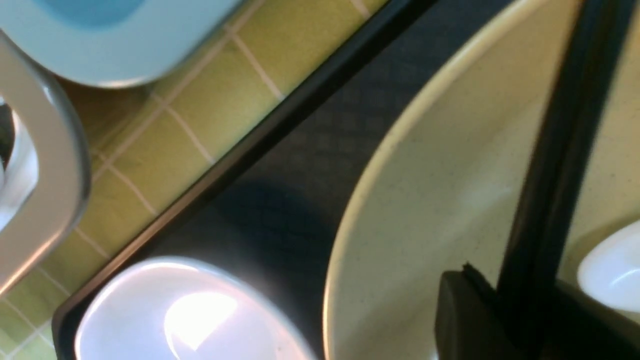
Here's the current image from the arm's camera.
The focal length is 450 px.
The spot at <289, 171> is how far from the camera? 19.8cm
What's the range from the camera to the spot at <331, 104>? 18.1cm
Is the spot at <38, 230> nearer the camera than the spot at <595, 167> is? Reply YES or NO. YES
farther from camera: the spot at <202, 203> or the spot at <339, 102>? The spot at <202, 203>
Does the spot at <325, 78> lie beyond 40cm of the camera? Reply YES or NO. NO
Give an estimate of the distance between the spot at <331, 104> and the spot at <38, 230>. 10.9cm
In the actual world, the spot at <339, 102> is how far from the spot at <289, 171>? 3.9cm
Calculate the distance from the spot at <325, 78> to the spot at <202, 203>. 8.8cm
